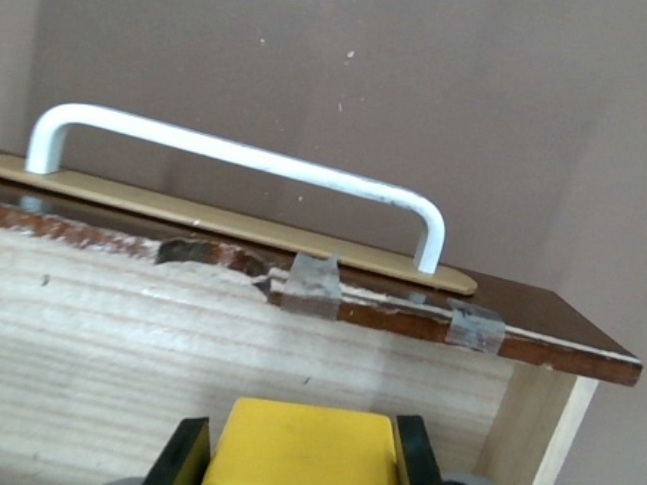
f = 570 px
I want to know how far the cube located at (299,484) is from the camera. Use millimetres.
Approximately 136 millimetres
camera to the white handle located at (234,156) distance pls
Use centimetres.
Approximately 21.9 centimetres
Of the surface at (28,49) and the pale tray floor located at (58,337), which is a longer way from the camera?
The surface at (28,49)
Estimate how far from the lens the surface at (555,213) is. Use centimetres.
Approximately 38.6 centimetres
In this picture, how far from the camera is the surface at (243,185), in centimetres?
Approximately 37.6 centimetres
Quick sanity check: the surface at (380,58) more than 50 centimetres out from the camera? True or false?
False
